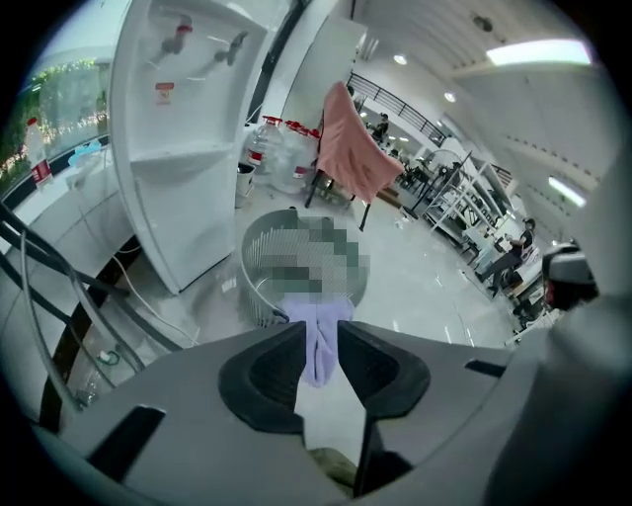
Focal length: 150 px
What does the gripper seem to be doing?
It seems to be holding a light purple cloth at a round basket, perhaps to put it in or take it out.
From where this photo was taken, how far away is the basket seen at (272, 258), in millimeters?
556 mm
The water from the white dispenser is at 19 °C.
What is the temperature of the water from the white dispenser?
19 °C
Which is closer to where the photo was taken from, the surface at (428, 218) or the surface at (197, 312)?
the surface at (197, 312)
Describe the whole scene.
A gripper holds a light purple cloth by a round grey-green basket on a shiny, pale floor. Nearby are a white water dispenser, large clear bottles with red caps, and a chair with a pink cloth draped over it. Farther back, people are among desks and shelving in a bright room, and a window is on the left.
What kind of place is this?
An indoor office or workshop space
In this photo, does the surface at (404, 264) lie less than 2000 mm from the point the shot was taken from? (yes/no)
yes
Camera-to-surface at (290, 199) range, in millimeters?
1128 mm
